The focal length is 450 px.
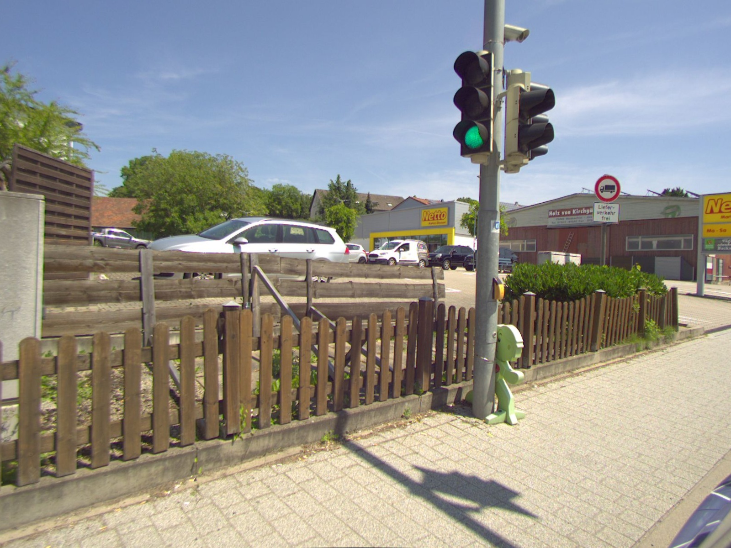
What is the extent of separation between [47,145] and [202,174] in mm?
55232

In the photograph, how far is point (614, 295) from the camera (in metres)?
7.27

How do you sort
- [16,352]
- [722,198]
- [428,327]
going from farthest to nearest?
1. [722,198]
2. [428,327]
3. [16,352]

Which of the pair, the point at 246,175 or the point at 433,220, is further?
the point at 246,175

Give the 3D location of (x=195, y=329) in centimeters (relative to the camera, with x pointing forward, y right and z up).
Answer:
(472, -177, -56)

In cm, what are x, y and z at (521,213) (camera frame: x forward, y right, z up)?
(5046, 1732, 647)

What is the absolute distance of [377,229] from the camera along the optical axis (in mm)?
58252

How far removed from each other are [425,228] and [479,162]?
47902 millimetres

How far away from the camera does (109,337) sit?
13.8 ft

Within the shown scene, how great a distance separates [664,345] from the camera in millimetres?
7923

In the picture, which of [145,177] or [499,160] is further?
[145,177]

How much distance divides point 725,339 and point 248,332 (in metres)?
9.41

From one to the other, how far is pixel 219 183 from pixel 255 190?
6780 mm

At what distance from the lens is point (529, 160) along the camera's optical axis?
411cm

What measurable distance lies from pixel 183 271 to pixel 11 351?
5.11ft

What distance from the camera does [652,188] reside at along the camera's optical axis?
130ft

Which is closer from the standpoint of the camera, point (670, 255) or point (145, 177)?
point (670, 255)

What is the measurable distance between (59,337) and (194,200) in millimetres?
65618

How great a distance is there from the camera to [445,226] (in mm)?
49322

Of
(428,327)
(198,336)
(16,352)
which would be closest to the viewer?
(16,352)

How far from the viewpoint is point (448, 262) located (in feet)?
98.0

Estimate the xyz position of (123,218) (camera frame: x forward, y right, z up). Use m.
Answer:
(75.64, -40.64, 9.02)

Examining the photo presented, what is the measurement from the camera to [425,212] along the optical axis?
51.4 metres
